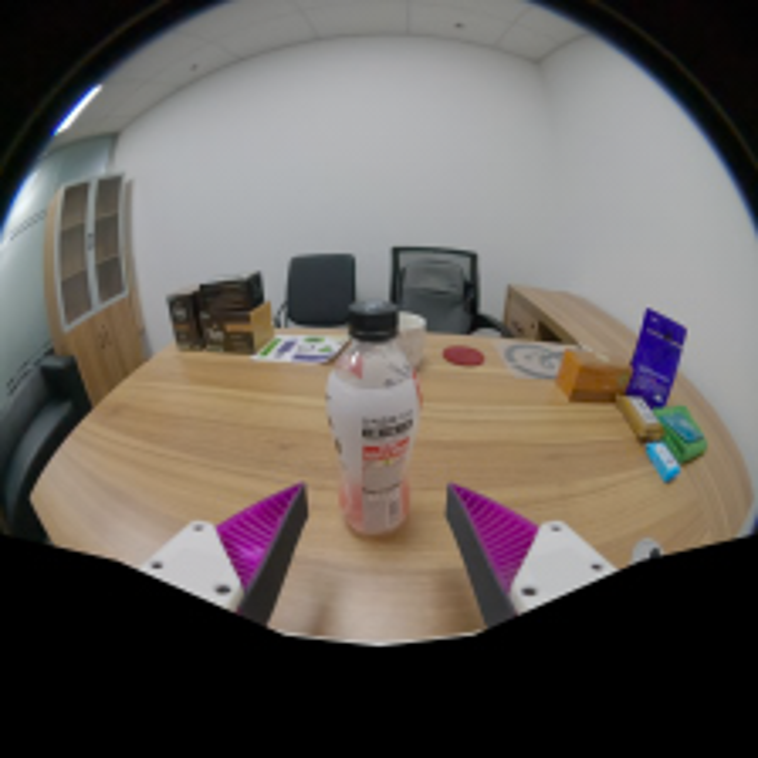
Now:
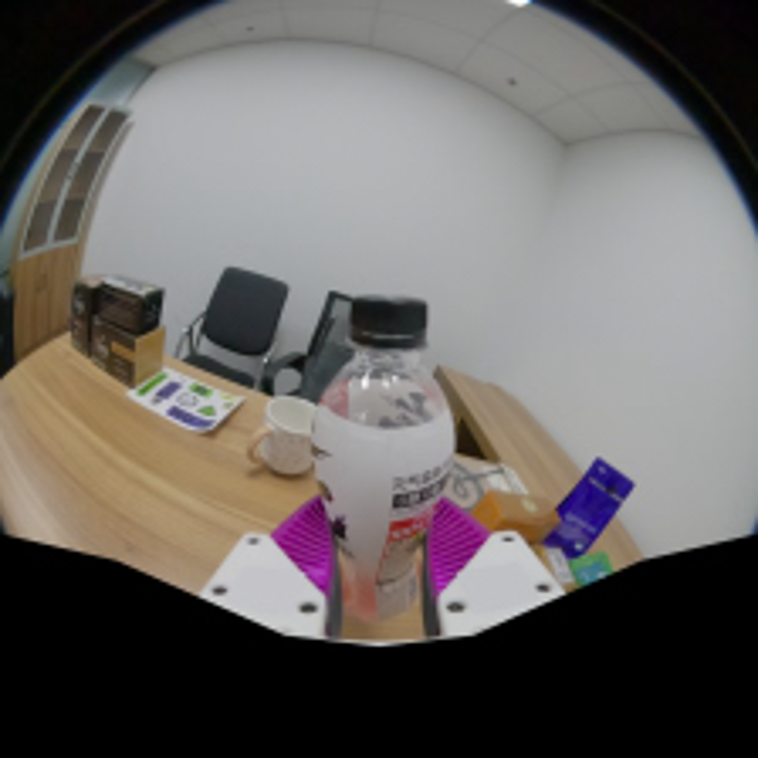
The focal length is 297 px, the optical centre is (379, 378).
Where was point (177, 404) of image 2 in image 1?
[298, 352]
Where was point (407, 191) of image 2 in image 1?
[424, 142]
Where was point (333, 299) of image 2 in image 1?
[397, 253]
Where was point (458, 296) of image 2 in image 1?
[506, 219]
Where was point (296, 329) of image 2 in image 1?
[372, 287]
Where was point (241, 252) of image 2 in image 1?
[299, 241]
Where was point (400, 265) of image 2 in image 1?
[445, 207]
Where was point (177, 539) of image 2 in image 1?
[326, 429]
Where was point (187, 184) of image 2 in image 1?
[221, 204]
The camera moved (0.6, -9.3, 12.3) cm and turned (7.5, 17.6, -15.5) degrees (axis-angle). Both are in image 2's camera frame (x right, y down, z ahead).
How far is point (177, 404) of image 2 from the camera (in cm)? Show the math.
Match in image 1: (298, 352)
Lens distortion: too large to triangulate
Estimated depth ≈ 41.4 cm
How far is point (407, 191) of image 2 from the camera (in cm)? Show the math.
Match in image 1: (424, 142)
Lens distortion: too large to triangulate
Estimated depth ≈ 138.7 cm
